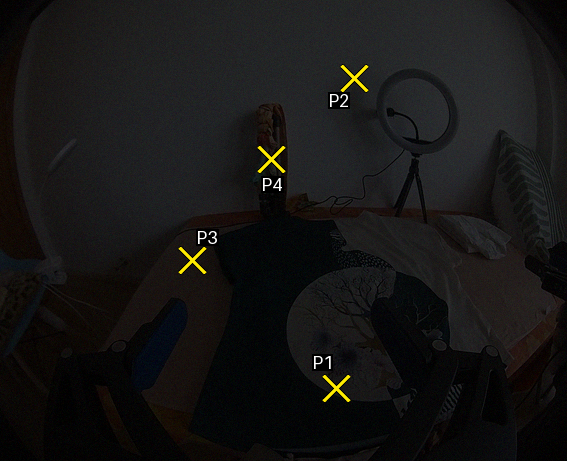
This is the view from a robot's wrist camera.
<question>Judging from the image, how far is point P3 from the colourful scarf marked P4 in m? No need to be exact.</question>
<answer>0.31</answer>
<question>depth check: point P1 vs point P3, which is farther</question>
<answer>point P3</answer>
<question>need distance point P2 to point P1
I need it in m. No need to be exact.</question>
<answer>0.67</answer>
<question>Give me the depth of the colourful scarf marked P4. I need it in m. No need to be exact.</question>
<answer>0.53</answer>
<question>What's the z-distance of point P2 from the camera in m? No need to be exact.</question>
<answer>0.45</answer>
